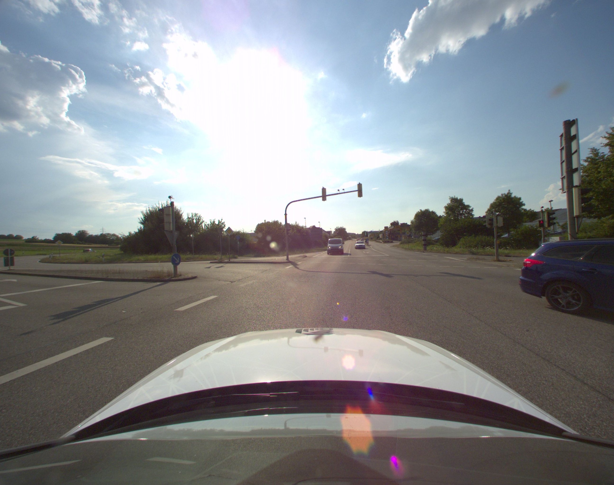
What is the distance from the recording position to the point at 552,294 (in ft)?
16.1

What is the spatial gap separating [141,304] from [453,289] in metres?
8.96

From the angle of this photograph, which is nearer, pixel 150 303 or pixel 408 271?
pixel 150 303

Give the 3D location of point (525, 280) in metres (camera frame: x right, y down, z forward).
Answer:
(4.96, 0.90, 5.31)

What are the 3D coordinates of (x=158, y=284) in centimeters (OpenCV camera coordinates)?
(-637, 177, 957)

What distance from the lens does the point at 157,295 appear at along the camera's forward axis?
7.18 metres

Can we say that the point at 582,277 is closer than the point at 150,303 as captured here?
Yes

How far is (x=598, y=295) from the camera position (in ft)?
13.9

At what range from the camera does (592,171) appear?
15675 millimetres

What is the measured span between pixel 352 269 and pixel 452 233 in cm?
2440

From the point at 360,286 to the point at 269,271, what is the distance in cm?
632

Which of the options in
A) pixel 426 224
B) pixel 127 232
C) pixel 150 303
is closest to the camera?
pixel 150 303

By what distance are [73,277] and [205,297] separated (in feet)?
37.0

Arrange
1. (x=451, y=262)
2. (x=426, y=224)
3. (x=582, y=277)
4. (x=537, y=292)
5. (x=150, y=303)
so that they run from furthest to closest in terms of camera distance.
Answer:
(x=426, y=224) > (x=451, y=262) > (x=150, y=303) > (x=537, y=292) > (x=582, y=277)

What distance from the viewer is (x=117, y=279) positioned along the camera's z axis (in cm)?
1097

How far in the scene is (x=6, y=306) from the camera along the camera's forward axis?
6.45 meters

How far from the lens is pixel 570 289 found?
15.0 feet

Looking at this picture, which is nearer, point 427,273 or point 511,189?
point 427,273

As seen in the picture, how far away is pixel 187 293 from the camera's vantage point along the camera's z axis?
7579mm

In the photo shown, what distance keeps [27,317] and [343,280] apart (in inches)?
342

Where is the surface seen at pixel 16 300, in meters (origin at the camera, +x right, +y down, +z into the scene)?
(-9.26, 1.86, 7.22)

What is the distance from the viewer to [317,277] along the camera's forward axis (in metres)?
10.1

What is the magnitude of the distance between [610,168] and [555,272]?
16195 mm
